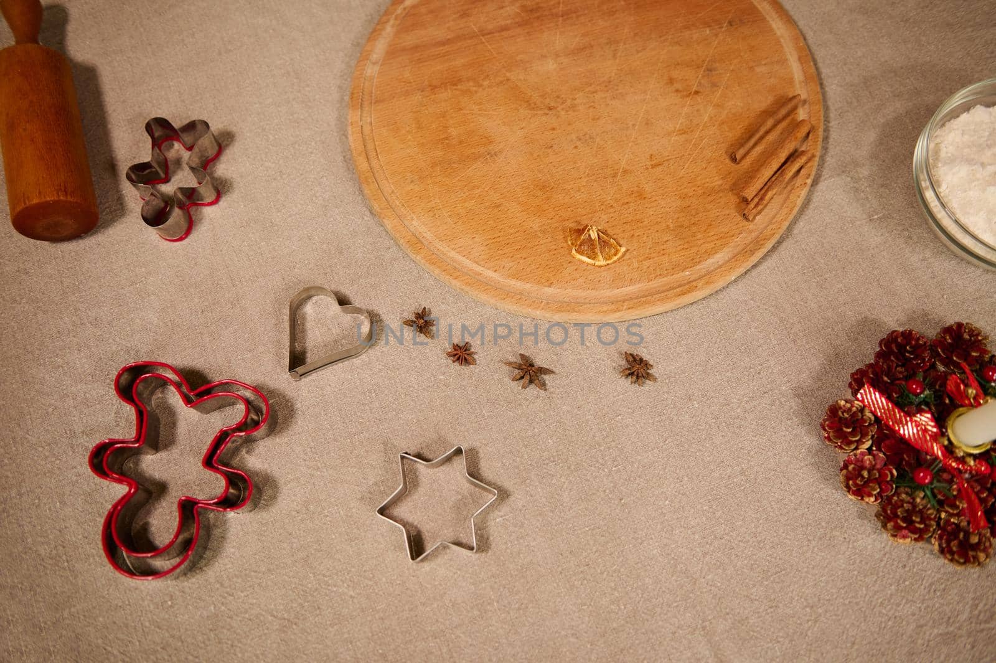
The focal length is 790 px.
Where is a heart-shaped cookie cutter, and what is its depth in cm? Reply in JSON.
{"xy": [337, 353], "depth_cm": 54.8}
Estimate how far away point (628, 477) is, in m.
0.529
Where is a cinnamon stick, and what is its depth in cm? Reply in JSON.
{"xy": [776, 159], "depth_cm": 57.3}
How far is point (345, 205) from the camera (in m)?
0.609
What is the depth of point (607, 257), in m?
0.554
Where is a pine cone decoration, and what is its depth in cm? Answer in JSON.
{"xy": [868, 476], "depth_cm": 50.0}
